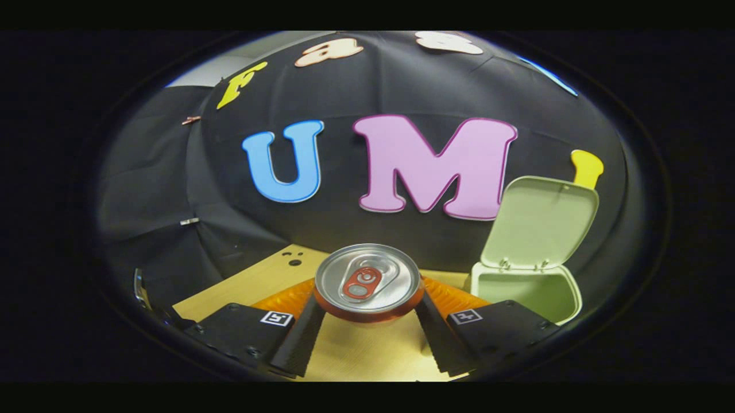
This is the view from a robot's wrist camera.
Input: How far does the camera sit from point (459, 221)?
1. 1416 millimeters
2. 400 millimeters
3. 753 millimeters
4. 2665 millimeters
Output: 2
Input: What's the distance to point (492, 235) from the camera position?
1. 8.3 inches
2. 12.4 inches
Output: 1
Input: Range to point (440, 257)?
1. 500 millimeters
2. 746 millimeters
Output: 1
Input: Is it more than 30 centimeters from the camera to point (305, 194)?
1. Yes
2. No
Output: 1
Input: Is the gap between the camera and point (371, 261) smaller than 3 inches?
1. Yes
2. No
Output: 2
